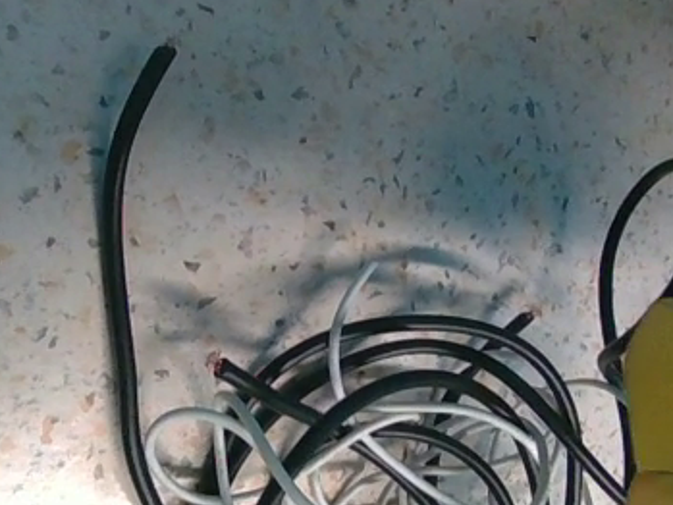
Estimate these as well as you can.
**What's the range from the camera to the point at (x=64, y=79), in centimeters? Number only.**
11.1

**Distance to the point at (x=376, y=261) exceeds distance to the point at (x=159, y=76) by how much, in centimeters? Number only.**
4.0

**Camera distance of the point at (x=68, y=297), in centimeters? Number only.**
11.8

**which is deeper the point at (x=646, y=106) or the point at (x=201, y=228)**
point at (x=646, y=106)

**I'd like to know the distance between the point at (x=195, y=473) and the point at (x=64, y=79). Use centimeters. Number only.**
7.5

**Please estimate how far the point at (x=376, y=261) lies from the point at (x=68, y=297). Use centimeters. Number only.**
6.6

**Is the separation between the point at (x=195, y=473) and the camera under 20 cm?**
Yes.

